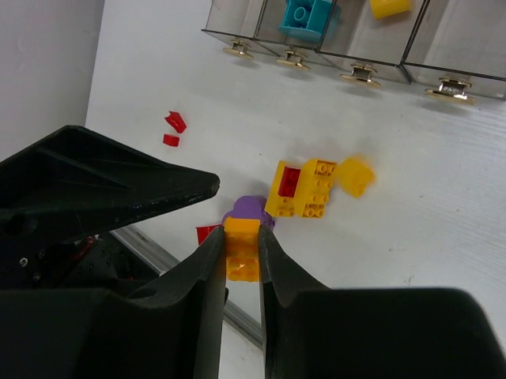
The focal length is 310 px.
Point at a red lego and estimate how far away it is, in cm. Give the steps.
Location: (290, 174)
Opposite edges: (285, 195), (292, 168)
Size in pixels = √((292 − 285)² + (195 − 168)²) = 28 px
Real size ≈ 3.0 cm
Depth = focal length × real size ÷ size in pixels = 310 × 3.0 ÷ 28 = 33.2 cm
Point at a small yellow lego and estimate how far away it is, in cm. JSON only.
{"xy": [241, 230], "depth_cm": 13.9}
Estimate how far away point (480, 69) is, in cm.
27.1
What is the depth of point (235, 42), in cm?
37.6
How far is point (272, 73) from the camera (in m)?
0.394
